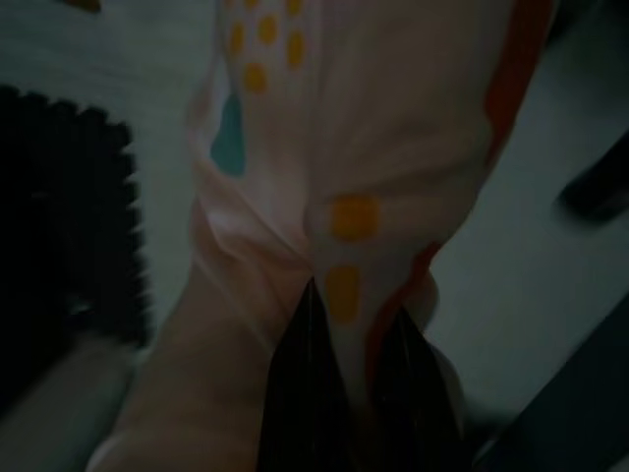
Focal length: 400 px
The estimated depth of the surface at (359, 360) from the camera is 7 cm.
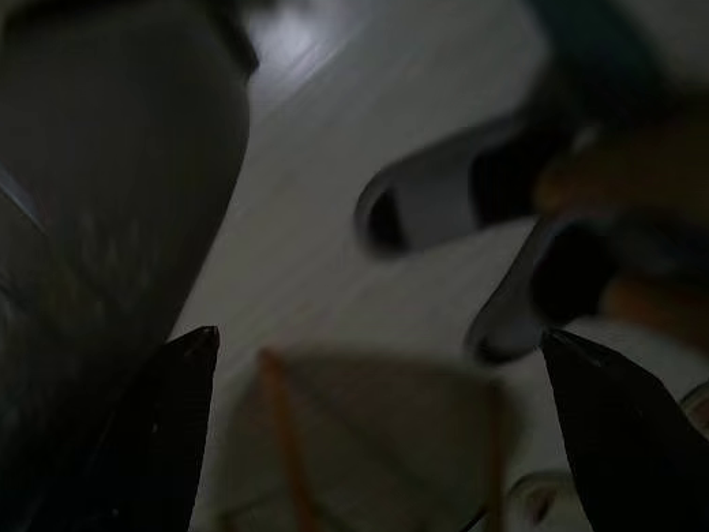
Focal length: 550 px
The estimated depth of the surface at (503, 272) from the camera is 66 cm.
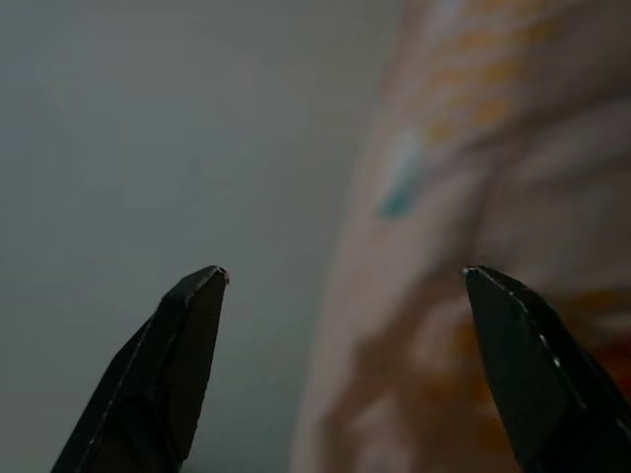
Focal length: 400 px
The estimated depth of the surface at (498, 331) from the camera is 9 cm.
